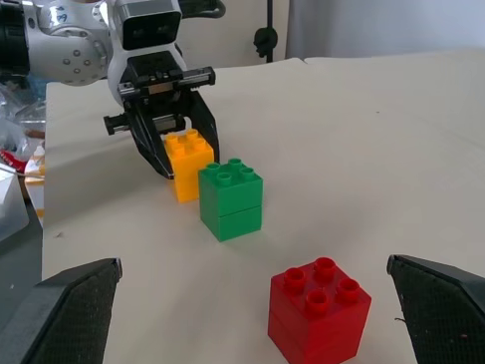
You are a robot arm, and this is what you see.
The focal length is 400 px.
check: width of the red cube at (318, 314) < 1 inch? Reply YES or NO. NO
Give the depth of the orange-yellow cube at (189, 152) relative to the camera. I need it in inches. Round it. 12 inches.
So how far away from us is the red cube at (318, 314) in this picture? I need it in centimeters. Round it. Roughly 17 centimeters.
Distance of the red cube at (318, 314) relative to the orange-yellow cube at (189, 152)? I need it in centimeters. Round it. 17 centimeters
